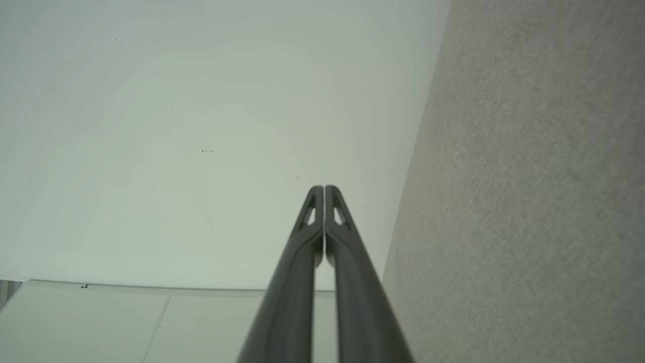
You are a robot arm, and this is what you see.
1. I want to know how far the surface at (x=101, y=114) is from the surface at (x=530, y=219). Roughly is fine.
about 87 centimeters
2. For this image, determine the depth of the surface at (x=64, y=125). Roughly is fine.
about 63 centimeters
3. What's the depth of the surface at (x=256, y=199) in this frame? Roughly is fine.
about 77 centimeters
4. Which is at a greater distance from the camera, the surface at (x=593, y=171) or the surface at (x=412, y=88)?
the surface at (x=412, y=88)
